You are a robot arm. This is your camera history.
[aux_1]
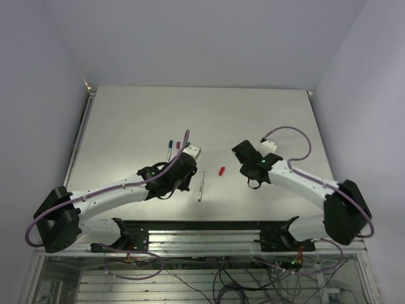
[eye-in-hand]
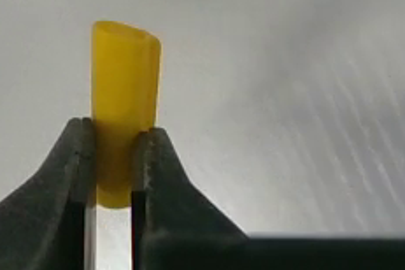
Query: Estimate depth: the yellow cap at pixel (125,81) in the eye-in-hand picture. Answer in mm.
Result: 138
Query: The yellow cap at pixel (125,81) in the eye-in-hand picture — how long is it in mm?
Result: 40
